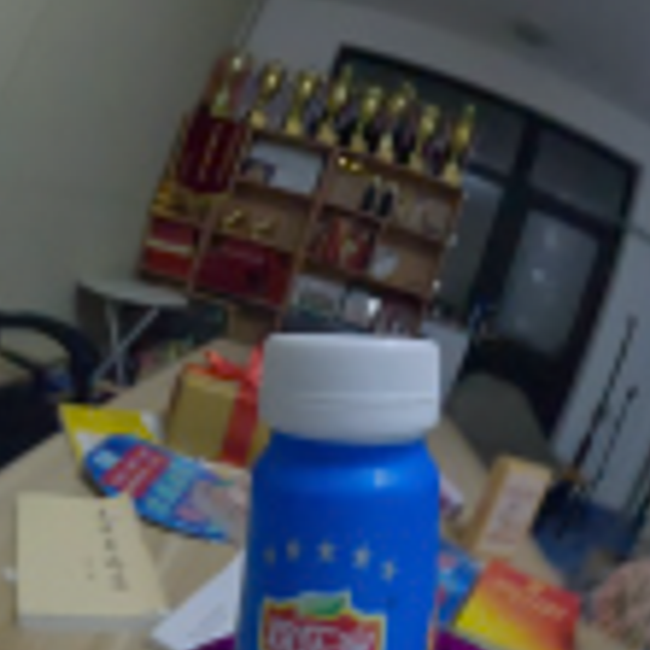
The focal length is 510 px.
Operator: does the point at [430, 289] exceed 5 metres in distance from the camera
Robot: Nope
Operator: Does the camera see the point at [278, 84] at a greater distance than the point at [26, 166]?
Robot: Yep
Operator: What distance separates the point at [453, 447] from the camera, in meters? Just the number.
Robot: 1.35
